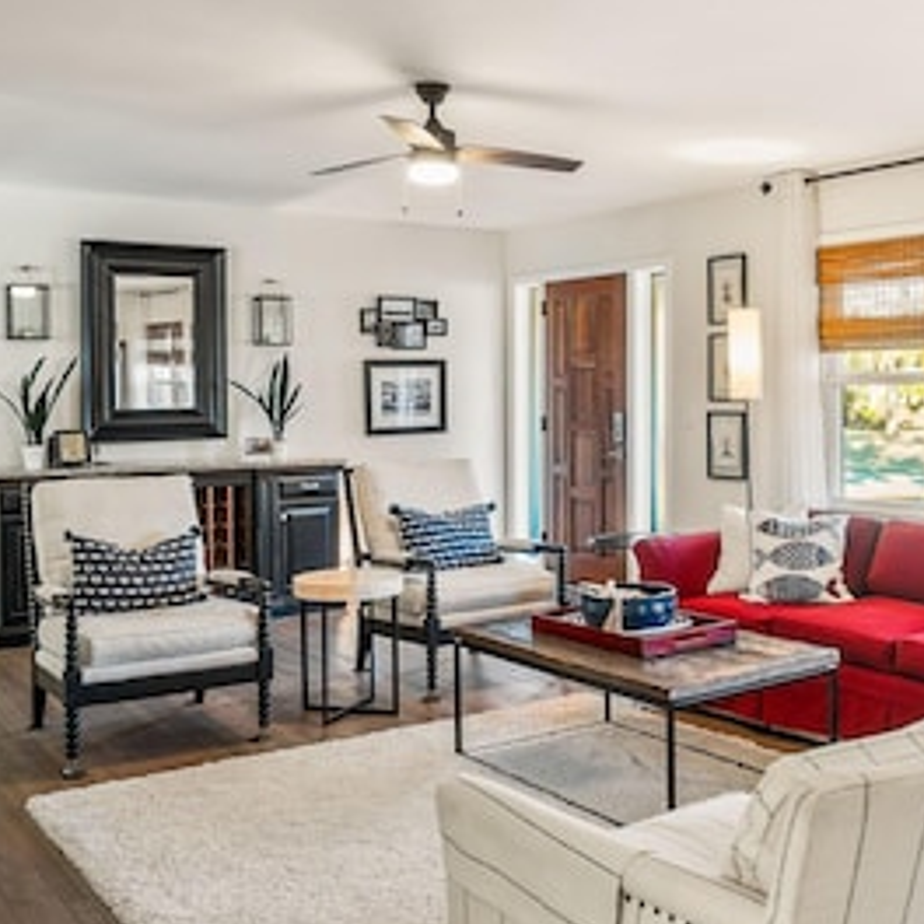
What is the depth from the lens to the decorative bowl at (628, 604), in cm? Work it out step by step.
Edge pixels: (576, 606), (679, 607)
Real span across the view ≈ 35.1 cm
Apparent span = √((679 − 576)² + (607 − 606)²) = 103 px
Focal length ≈ 1290 px
Depth = focal length × real span / apparent span = 1290 × 35.1 / 103 = 439.6 cm
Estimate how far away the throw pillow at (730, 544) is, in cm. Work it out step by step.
Edge pixels: (742, 507), (726, 594)
Real span across the view ≈ 38.9 cm
Apparent span = √((742 − 726)² + (594 − 507)²) = 88 px
Depth = focal length × real span / apparent span = 1290 × 38.9 / 88 = 570.2 cm
